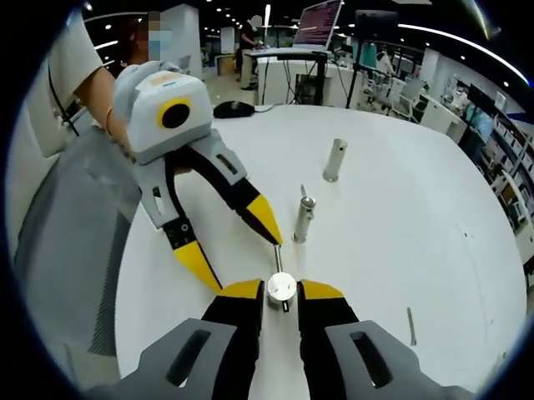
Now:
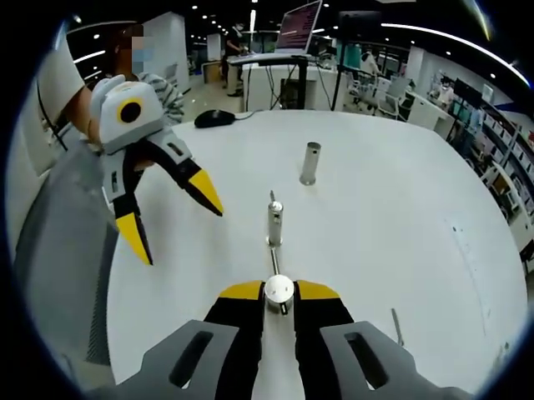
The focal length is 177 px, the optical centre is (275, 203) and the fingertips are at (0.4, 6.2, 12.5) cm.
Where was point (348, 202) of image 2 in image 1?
[369, 202]
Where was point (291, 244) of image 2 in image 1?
[314, 240]
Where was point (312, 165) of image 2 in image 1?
[337, 162]
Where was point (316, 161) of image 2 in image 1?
[341, 158]
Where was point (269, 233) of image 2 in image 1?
[296, 228]
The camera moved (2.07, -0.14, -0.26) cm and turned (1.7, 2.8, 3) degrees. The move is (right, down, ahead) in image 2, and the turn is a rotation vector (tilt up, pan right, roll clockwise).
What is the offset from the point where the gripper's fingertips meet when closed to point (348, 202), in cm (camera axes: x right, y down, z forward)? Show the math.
In image 1: (369, 202)
Lens distortion: too large to triangulate
Depth by eye ≈ 24.5 cm
Right of the camera ≈ 10.6 cm
Down from the camera ≈ -0.1 cm
Offset = (right, down, depth) - fingertips = (10.6, -0.1, 24.5) - (0.4, 6.2, 12.5) = (10.2, -6.3, 12.0) cm
Is that point where the fingertips would close? no
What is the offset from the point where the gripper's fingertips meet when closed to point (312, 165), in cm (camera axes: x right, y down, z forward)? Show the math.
In image 1: (337, 162)
Lens distortion: too large to triangulate
Depth by eye ≈ 24.0 cm
Right of the camera ≈ 5.1 cm
Down from the camera ≈ -5.4 cm
Offset = (right, down, depth) - fingertips = (5.1, -5.4, 24.0) - (0.4, 6.2, 12.5) = (4.7, -11.6, 11.5) cm
Is that point where the fingertips would close? no
